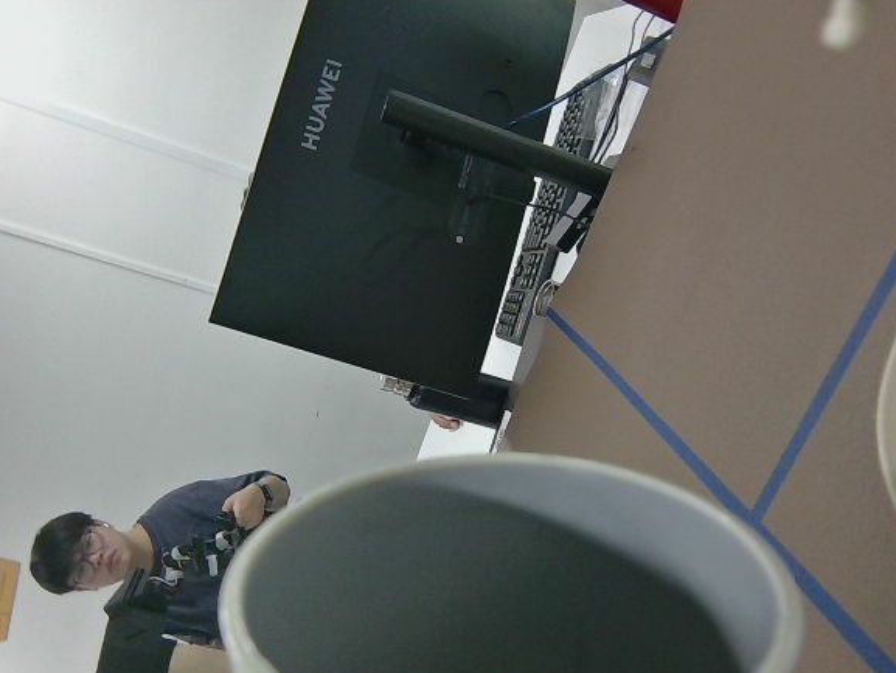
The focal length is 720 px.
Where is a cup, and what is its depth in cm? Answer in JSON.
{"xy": [511, 596], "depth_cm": 17.0}
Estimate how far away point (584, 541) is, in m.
0.162
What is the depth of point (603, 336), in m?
0.649
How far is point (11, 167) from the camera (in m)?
2.413
